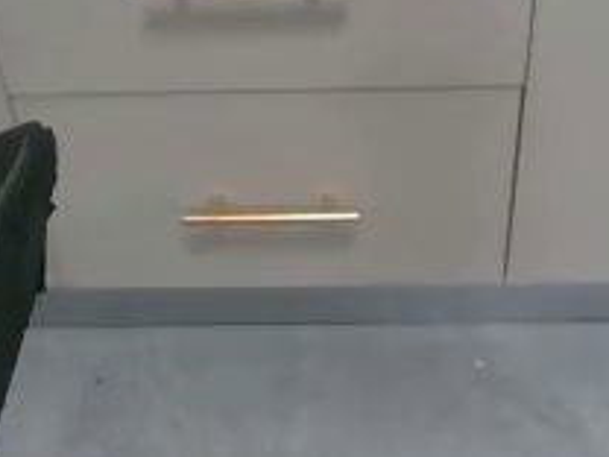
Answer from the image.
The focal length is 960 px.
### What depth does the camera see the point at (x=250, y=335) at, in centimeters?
99.1 centimeters

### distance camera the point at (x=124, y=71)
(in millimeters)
780 millimeters

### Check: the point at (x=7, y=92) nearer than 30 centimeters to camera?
No

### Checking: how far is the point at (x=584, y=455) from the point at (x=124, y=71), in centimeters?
51.7 centimeters

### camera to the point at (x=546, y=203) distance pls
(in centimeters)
87.2 centimeters

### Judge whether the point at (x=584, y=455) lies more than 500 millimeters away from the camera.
Yes

